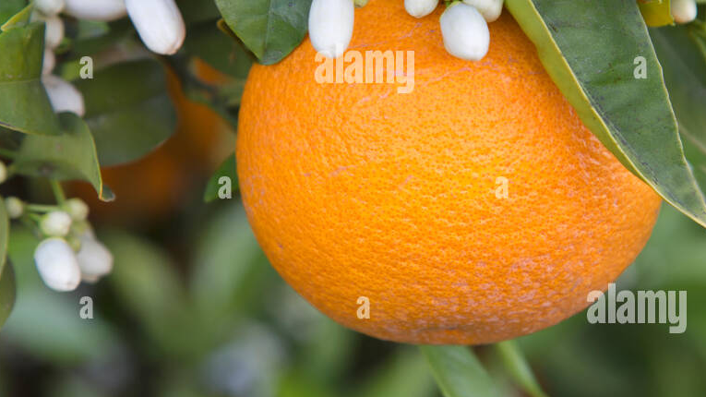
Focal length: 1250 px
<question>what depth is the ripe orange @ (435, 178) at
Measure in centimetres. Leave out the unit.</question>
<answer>22.8</answer>
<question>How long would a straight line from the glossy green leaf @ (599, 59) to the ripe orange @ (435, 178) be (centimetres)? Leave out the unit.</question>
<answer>3.6</answer>
